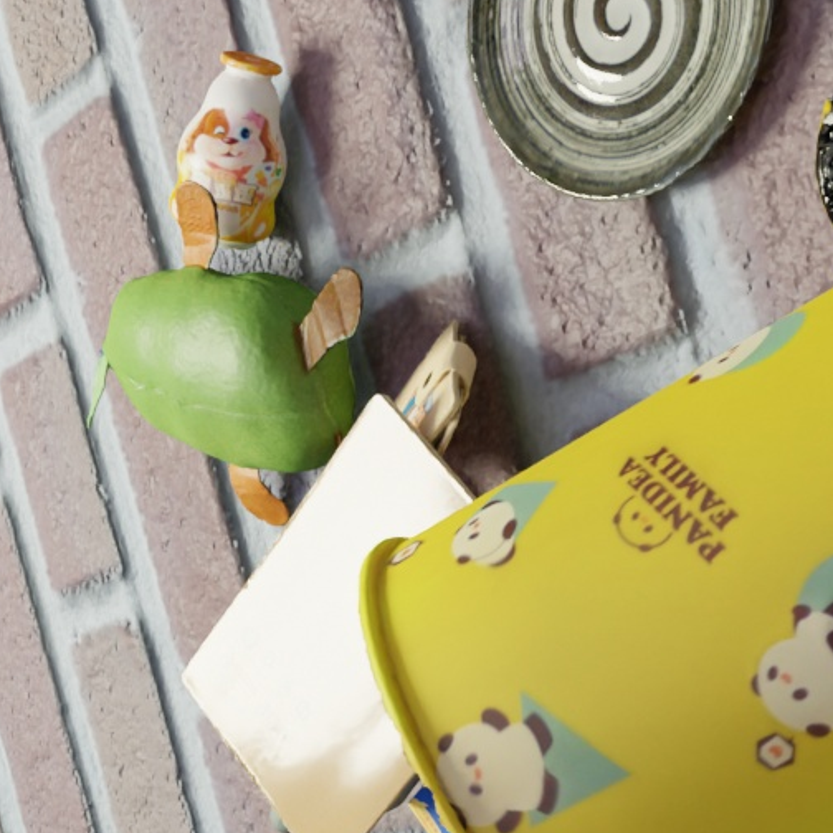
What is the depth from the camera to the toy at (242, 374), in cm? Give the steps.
Edges: (119, 291), (353, 422)
Actual size across the view ≈ 15.7 cm
Size in pixels = √((353 - 119)² + (422 - 291)²) = 268 px
Focal length ≈ 1520 px
Distance from the camera = focal length × actual size / size in pixels = 1520 × 15.7 / 268 = 89.0 cm
